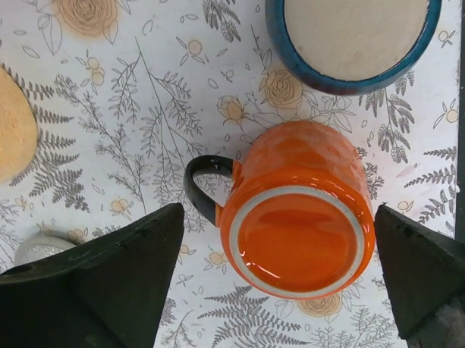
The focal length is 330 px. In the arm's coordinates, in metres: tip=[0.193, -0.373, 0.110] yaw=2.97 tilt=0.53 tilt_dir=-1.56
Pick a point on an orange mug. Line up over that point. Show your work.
Orange mug: pixel (294, 219)
Going straight down, the gripper lands at: (279, 200)
Offset right in the image ≈ 0.007 m
Offset up in the image ≈ -0.012 m
Image right, in the arm's axes = (cos(yaw), sin(yaw)) = (cos(2.97), sin(2.97)) = (-0.985, 0.171)
Image up, in the arm's axes = (-sin(yaw), cos(yaw)) = (-0.171, -0.985)
Move = offset right * image right + offset up * image up = 0.007 * (-0.985, 0.171) + (-0.012) * (-0.171, -0.985) = (-0.005, 0.013) m
New position = tip + move = (0.193, -0.373) + (-0.005, 0.013) = (0.188, -0.360) m
Length of the move = sqrt((-0.005)^2 + 0.013^2) = 0.014 m
Lined up already (within 0.02 m)? 0.014 < 0.02, so yes
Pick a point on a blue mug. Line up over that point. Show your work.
Blue mug: pixel (323, 80)
Going straight down, the gripper lands at: (279, 200)
Offset right in the image ≈ 0.019 m
Offset up in the image ≈ 0.055 m
Image right, in the arm's axes = (cos(yaw), sin(yaw)) = (cos(2.97), sin(2.97)) = (-0.985, 0.171)
Image up, in the arm's axes = (-sin(yaw), cos(yaw)) = (-0.171, -0.985)
Move = offset right * image right + offset up * image up = 0.019 * (-0.985, 0.171) + 0.055 * (-0.171, -0.985) = (-0.028, -0.051) m
New position = tip + move = (0.193, -0.373) + (-0.028, -0.051) = (0.165, -0.424) m
Length of the move = sqrt((-0.028)^2 + (-0.051)^2) = 0.058 m
Lined up already (within 0.02 m)? 0.058 >= 0.02, so no
